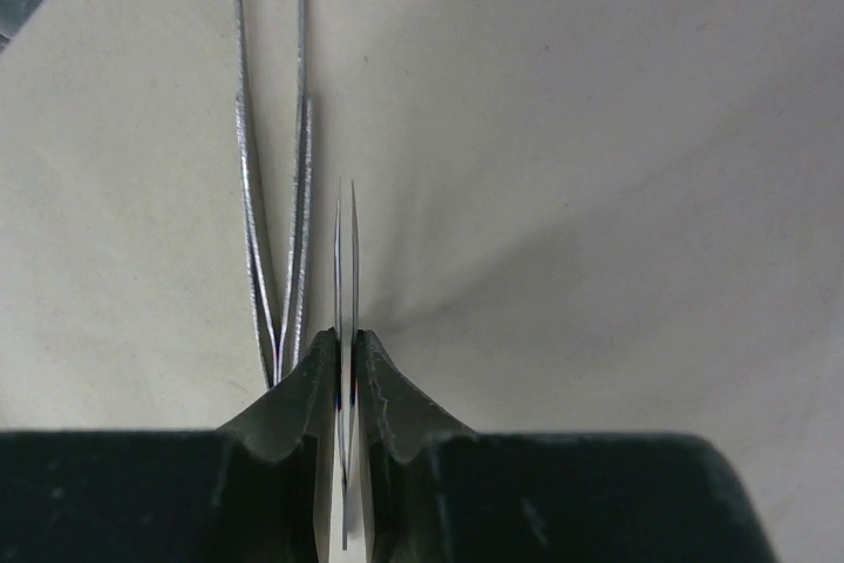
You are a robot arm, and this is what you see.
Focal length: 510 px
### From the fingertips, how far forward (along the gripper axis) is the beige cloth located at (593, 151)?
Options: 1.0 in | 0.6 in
1.0 in

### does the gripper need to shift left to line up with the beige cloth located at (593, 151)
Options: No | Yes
No

